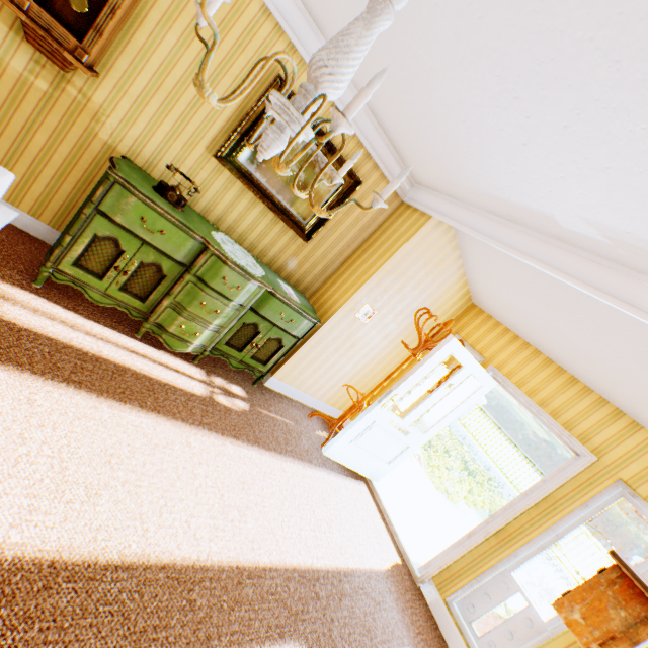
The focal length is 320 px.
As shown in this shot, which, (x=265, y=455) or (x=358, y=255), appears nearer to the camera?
(x=265, y=455)

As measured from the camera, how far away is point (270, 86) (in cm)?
308

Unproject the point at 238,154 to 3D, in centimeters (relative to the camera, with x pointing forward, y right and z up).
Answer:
(332, -88, 174)

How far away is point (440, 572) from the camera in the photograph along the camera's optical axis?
3.54 metres

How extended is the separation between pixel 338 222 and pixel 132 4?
2.61 metres

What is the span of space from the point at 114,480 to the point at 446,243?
13.2 ft

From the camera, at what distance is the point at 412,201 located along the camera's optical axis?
4.09 meters

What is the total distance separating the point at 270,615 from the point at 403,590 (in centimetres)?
187

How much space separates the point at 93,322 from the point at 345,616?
3.23m

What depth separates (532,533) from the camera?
126 inches

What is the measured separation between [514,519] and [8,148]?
19.2 ft

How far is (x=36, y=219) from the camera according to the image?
10.1 feet

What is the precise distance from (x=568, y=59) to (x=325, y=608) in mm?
3617

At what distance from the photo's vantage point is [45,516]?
5.38ft

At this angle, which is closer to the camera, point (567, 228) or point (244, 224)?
point (567, 228)

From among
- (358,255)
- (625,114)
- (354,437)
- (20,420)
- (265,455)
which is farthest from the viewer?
(358,255)

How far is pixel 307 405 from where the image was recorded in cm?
488

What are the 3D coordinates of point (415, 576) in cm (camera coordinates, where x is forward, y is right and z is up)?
(362, 102, -282)

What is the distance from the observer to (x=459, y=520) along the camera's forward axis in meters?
7.52

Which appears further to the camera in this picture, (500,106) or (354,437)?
(354,437)

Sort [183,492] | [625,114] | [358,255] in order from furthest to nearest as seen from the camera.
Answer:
[358,255] > [183,492] > [625,114]

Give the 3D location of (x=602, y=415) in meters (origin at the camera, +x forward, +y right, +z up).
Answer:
(3.28, 2.83, -0.93)

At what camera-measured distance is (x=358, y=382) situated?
5.02 m
